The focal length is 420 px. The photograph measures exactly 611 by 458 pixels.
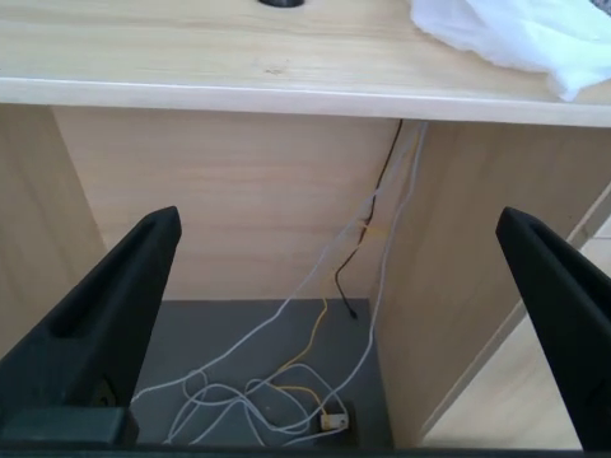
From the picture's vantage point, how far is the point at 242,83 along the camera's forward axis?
0.319m

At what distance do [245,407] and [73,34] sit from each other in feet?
3.094

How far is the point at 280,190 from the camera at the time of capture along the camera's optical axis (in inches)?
38.41

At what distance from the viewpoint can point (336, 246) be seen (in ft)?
3.662

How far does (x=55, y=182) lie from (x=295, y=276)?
64.4 centimetres

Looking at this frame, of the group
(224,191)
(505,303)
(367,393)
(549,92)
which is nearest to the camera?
(549,92)

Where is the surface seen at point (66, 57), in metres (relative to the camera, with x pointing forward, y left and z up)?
(0.323, 0.183, 0.131)

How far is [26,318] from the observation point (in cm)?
74.5

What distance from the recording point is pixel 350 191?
0.984 metres

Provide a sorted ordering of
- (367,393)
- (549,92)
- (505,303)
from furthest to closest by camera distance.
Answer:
(367,393)
(505,303)
(549,92)

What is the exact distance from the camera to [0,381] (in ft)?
0.233

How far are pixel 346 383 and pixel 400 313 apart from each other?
269 mm

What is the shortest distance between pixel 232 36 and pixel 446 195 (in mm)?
514

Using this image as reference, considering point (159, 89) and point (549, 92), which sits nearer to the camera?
point (159, 89)

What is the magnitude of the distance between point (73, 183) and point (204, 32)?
668mm

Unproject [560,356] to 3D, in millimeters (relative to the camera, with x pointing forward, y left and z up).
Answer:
(100, -62, -31)

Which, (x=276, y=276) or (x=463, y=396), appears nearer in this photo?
(x=463, y=396)

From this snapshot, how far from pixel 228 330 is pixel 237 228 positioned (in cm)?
31.7

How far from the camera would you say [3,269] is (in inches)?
26.88

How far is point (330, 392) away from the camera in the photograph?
110.0cm

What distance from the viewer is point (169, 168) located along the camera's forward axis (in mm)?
917

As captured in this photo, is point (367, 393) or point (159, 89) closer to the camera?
point (159, 89)

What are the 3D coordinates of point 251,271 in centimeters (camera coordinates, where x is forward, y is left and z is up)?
(118.3, 15.5, -12.2)
